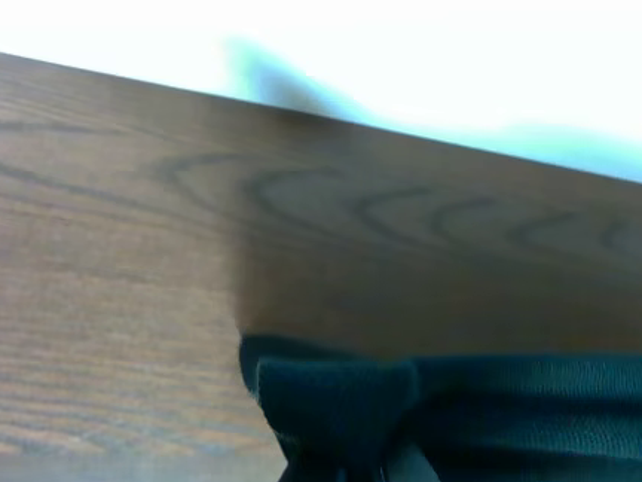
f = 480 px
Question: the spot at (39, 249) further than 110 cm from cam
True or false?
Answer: False

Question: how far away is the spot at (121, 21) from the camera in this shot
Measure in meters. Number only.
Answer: 0.444

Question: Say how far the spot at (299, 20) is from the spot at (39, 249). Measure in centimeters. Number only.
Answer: 30.2

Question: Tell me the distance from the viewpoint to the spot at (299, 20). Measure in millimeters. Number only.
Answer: 427

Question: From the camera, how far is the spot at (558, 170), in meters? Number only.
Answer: 0.610

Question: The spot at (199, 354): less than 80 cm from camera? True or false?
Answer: True

